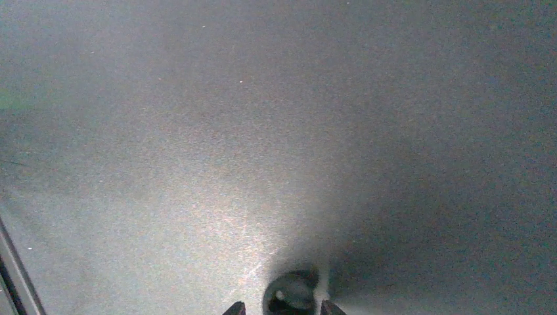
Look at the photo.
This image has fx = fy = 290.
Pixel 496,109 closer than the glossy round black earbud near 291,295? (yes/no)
yes

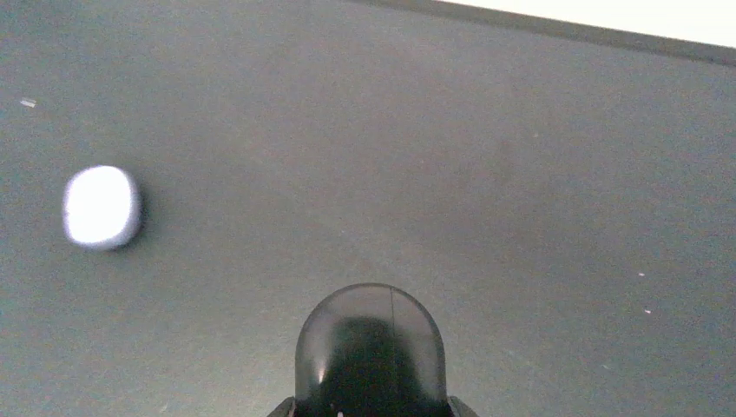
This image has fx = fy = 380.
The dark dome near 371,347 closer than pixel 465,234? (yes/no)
yes

